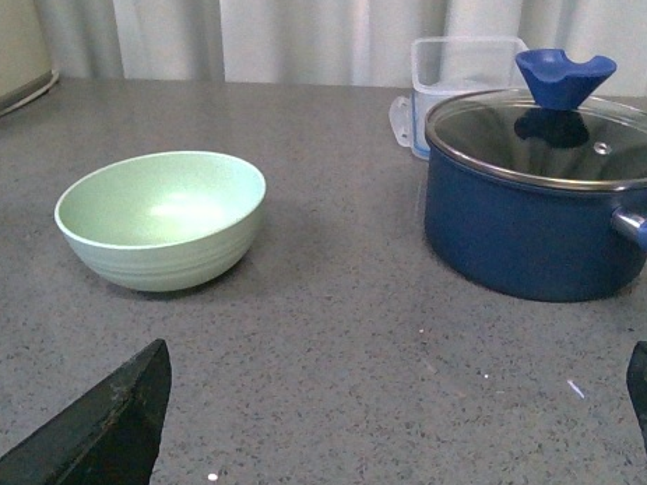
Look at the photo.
Where along the depth axis is the point at [424, 218], counting from the camera?
A. 13.5 cm
B. 42.3 cm
C. 74.8 cm
D. 23.9 cm
-> B
Straight-line distance, the point at [421, 235] to the point at [78, 457]?
A. 20.6 cm
B. 37.9 cm
-> B
Is the point at [602, 14] at less than 40 cm from the camera?
A. No
B. Yes
-> A
The point at [421, 235] closer than 20 cm to the lens?
A. Yes
B. No
-> B
The point at [424, 218] is how far from the point at [256, 298]?
A. 14.3 cm
B. 28.4 cm
-> A
